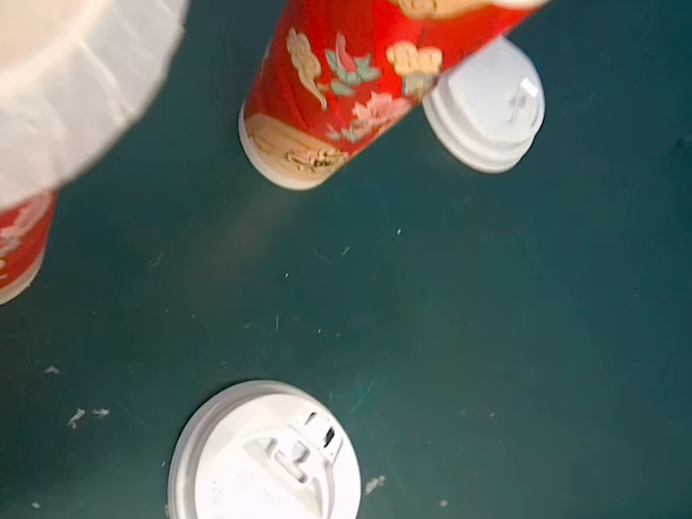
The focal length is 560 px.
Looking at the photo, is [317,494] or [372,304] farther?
[372,304]

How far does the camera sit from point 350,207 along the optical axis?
0.317 m

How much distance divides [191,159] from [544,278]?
23.4 centimetres

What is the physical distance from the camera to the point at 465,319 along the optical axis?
336 mm

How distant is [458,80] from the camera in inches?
14.20

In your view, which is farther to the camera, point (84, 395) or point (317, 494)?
point (317, 494)

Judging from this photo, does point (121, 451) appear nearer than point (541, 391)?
Yes

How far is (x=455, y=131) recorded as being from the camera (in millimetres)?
361

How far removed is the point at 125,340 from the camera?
0.241 meters

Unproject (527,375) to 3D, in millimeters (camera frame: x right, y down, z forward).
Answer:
(106, 66, 348)

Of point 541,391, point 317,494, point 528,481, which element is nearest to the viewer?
point 317,494

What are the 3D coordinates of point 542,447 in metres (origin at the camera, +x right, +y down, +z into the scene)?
(0.112, 0.104, 0.339)

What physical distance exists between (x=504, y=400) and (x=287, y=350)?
0.137 metres

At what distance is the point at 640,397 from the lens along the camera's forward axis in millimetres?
389

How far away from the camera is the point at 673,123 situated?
49.1cm

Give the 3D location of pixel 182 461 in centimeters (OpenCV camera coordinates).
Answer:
(-7.1, 8.2, 23.2)

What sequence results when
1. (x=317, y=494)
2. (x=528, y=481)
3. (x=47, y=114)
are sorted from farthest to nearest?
(x=528, y=481) → (x=317, y=494) → (x=47, y=114)

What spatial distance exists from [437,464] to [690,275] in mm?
267

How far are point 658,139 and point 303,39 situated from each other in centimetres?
36.1

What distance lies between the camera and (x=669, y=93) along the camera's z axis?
0.500m

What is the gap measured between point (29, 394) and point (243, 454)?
0.303 ft

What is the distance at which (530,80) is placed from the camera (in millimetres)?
392

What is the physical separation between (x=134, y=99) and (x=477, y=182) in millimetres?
298
